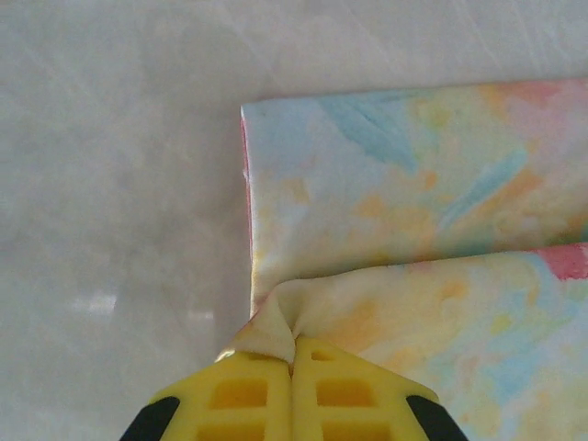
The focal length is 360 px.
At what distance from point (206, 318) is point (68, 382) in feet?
0.14

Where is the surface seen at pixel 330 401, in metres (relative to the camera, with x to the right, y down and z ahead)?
(0.008, 0.035, 0.071)

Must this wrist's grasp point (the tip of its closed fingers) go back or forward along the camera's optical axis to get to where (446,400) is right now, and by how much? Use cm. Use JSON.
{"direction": "forward", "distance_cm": 2.6}

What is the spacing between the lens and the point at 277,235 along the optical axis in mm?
94

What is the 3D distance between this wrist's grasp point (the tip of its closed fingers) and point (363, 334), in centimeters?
2.2

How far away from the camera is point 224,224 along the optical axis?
0.306 ft

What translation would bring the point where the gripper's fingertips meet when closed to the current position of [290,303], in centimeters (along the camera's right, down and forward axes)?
(0.0, -1.4, 0.1)

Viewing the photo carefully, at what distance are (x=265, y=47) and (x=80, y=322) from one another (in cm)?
8.4

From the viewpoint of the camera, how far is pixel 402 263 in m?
0.11

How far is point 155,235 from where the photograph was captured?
0.09 metres

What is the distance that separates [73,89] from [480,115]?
0.10 m

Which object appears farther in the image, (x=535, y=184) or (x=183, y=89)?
(x=535, y=184)

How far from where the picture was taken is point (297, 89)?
0.278 ft

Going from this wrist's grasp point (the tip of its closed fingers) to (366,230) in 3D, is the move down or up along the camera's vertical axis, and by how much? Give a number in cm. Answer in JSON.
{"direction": "up", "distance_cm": 3.3}

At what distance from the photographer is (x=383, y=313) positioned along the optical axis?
0.10 meters

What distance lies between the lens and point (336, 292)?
0.10 metres

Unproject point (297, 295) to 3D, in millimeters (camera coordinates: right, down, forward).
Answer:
(2, 19, 94)

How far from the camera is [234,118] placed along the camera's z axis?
0.08 metres

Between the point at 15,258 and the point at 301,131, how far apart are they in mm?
76

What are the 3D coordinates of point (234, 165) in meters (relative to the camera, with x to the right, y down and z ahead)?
(-0.013, -0.014, 0.088)

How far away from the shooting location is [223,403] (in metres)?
0.07

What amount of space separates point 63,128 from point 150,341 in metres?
0.06

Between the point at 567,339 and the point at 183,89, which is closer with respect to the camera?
the point at 183,89

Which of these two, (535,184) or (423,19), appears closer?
(423,19)

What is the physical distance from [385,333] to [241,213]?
0.05 metres
